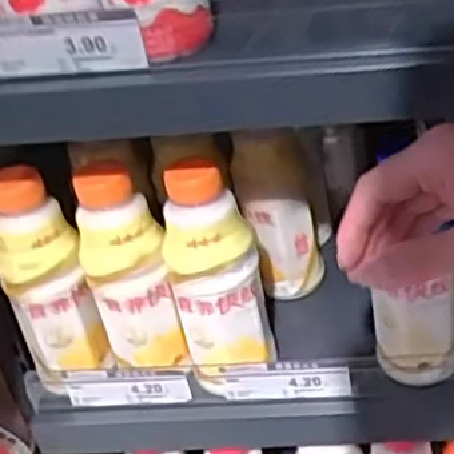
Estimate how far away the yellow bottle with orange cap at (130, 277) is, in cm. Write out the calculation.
Edge pixels: (103, 161), (146, 368)
Real span ≈ 16.3 cm
Span in pixels = sqrt((146 - 103)^2 + (368 - 161)^2) = 211 px
Focal length ≈ 860 px
Distance from the camera = focal length * real span / span in pixels = 860 * 16.3 / 211 = 66.4 cm
